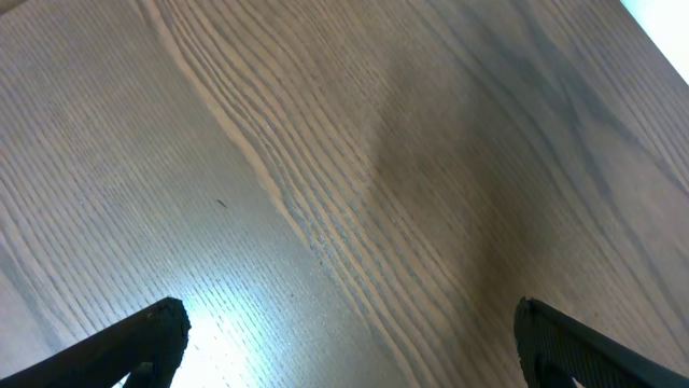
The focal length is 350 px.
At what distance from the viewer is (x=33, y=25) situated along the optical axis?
0.917 feet

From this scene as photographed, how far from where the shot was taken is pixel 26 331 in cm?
25.6

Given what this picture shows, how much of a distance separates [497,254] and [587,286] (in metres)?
0.079

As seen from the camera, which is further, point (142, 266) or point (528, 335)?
point (142, 266)

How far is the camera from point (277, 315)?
0.878ft

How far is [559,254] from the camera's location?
11.20 inches

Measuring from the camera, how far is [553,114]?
0.296m

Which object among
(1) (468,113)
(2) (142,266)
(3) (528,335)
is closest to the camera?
(3) (528,335)

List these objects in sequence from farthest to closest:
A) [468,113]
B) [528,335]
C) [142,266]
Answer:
[468,113] → [142,266] → [528,335]

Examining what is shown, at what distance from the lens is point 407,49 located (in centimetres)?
29.5

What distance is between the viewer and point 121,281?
0.263m

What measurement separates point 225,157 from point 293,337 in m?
0.150

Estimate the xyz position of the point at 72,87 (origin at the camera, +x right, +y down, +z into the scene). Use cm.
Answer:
(-21.9, -8.5, 27.6)

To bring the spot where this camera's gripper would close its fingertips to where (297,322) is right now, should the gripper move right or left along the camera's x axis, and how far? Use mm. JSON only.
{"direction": "left", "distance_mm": 37}

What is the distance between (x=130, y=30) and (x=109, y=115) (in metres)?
0.073

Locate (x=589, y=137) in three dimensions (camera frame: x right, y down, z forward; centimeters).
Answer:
(20.7, -4.9, 29.6)

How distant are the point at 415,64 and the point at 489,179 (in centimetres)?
11.5

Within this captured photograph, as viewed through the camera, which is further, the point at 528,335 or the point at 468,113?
the point at 468,113

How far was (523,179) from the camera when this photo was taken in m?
0.289

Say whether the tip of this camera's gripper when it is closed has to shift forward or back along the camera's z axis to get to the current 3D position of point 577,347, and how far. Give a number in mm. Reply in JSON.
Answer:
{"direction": "back", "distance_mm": 25}

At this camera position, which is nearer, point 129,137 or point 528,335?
point 528,335

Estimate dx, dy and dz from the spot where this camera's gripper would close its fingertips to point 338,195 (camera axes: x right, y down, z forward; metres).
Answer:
(-0.006, -0.033, 0.184)

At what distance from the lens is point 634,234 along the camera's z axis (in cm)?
28.9

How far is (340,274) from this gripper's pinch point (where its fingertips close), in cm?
18.0

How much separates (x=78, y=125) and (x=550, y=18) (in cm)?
40.6

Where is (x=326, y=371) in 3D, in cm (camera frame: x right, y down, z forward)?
(-1.5, 13.4, 26.5)

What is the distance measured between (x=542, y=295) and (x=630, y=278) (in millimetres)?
77
